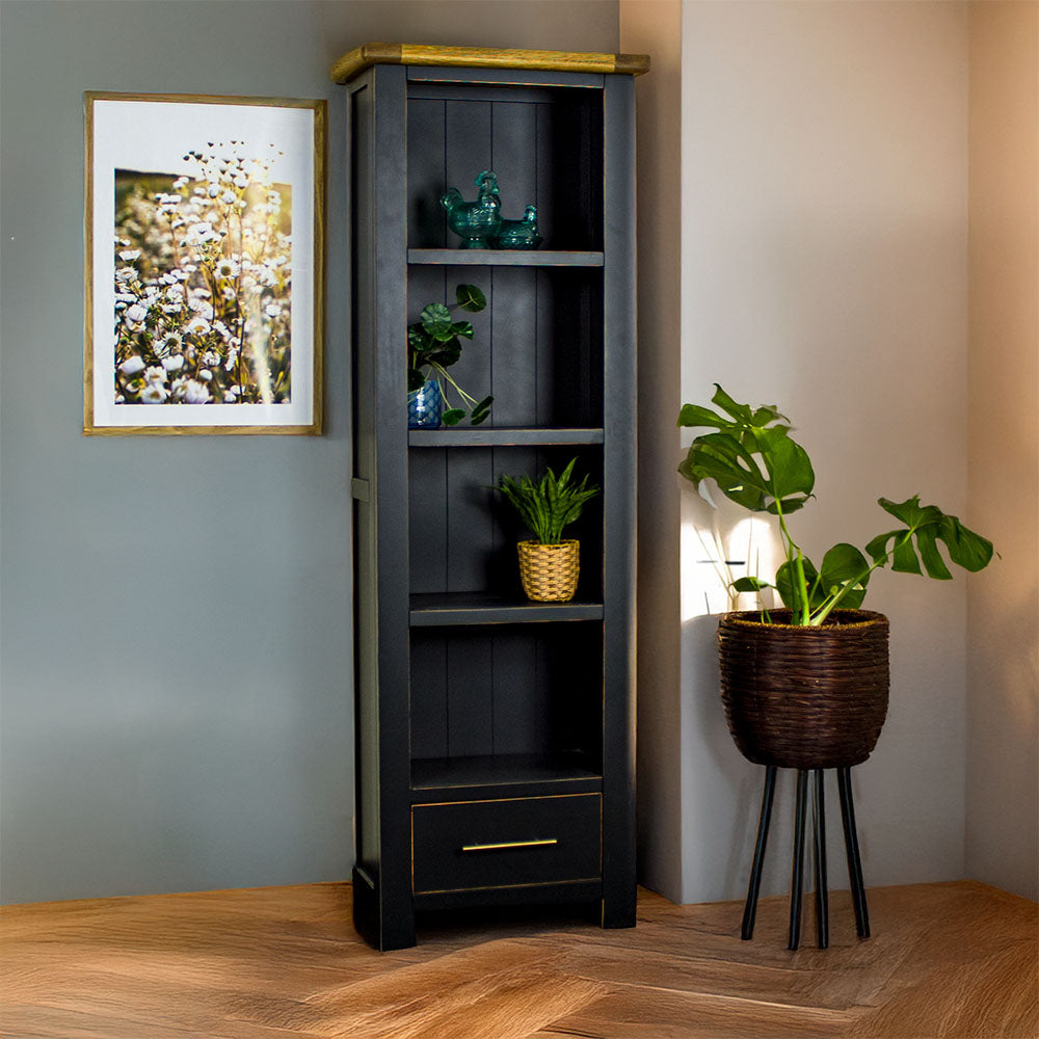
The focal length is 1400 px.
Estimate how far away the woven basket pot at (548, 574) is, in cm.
337.3
